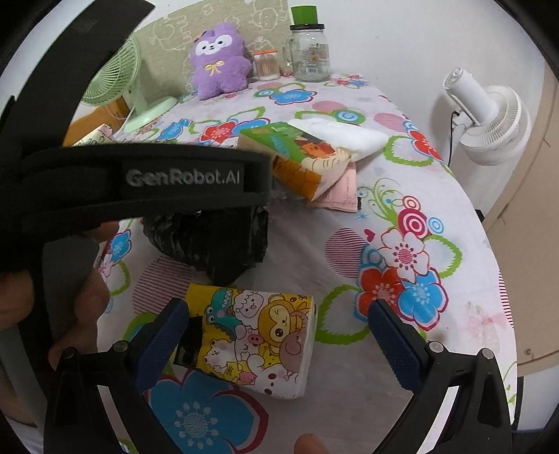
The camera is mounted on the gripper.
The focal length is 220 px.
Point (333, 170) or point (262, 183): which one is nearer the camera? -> point (262, 183)
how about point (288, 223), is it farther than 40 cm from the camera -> No
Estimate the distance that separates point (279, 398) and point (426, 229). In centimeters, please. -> 15.6
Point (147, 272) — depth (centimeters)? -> 15.5
